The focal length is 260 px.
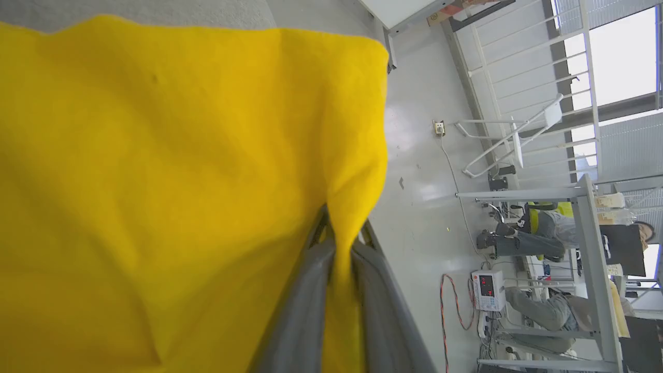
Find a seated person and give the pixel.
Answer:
(542, 230)

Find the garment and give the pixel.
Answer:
(182,182)

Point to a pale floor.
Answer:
(424, 182)

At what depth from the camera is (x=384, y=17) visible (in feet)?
3.566
